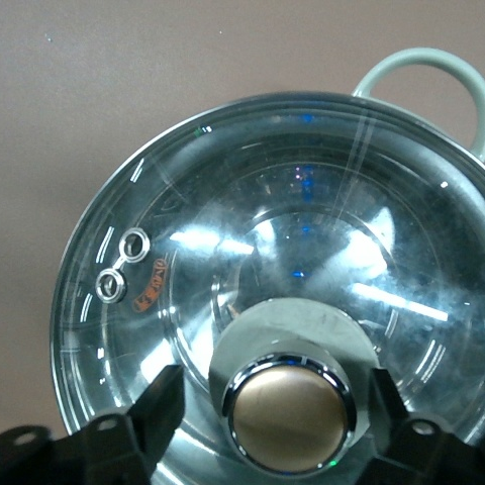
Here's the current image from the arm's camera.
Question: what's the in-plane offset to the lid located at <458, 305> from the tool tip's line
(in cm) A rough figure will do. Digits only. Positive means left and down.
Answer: -9, -3

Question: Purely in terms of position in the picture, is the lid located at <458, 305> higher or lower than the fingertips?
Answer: higher

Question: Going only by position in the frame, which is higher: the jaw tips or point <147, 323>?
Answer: point <147, 323>

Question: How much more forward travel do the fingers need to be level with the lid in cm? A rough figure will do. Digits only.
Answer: 4

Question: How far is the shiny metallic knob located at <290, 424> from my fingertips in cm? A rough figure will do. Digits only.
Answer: 3

